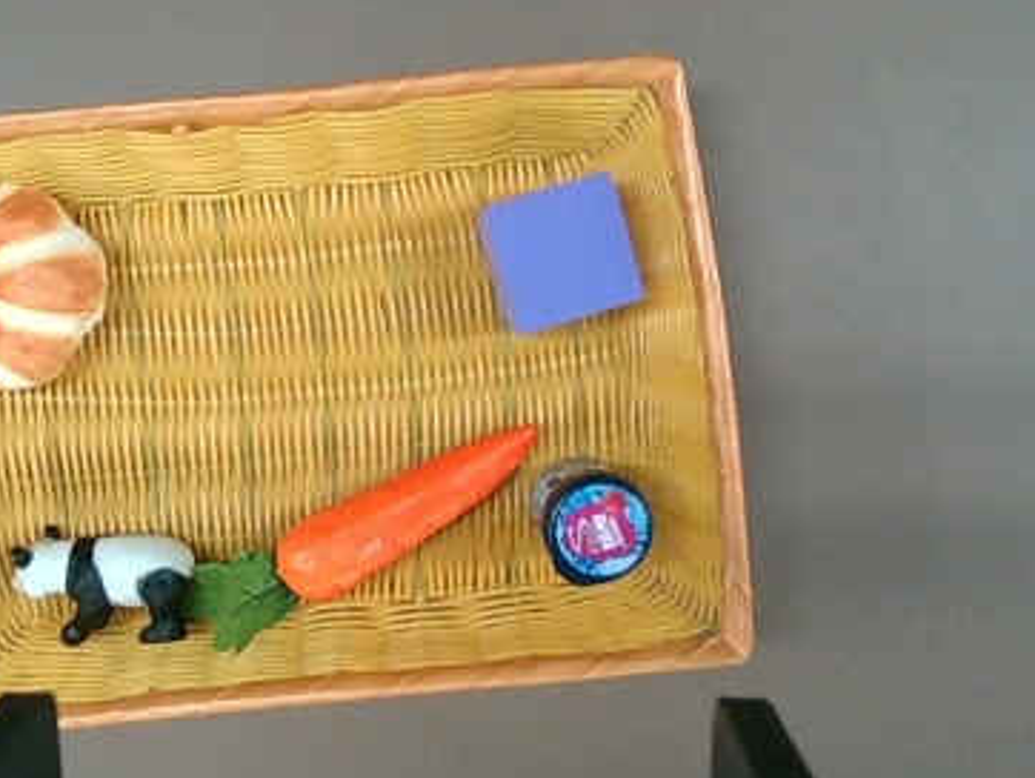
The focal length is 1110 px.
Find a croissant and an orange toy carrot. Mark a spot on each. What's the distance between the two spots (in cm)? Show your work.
Croissant: pixel (41, 276), depth ≈ 51.4 cm
Orange toy carrot: pixel (378, 524), depth ≈ 54.0 cm
Offset across the image ≈ 19.6 cm
Depth offset = 54.0 - 51.4 = 2.6 cm
Straight-line distance = sqrt(offset across the image^2 + depth offset^2) = sqrt(19.6^2 + 2.6^2) = 19.8 cm
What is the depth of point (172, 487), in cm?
56.7
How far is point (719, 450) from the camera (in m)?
0.51
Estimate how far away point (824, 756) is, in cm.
58.3
